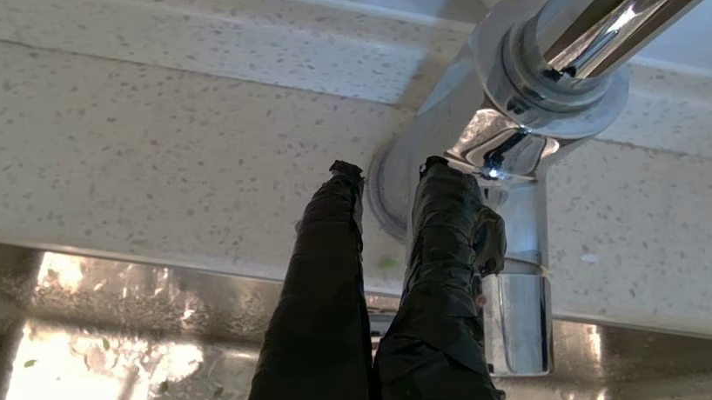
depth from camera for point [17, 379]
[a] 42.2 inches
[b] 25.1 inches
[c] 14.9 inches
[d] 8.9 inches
[c] 14.9 inches
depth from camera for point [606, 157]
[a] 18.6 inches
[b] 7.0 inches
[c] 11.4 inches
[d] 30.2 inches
[c] 11.4 inches
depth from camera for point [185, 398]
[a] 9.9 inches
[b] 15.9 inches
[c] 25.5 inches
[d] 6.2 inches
[b] 15.9 inches
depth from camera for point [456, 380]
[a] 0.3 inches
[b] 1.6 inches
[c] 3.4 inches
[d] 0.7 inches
[c] 3.4 inches
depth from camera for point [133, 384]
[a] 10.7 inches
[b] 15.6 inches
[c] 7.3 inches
[b] 15.6 inches
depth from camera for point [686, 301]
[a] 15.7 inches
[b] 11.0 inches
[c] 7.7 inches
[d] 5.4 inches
[b] 11.0 inches
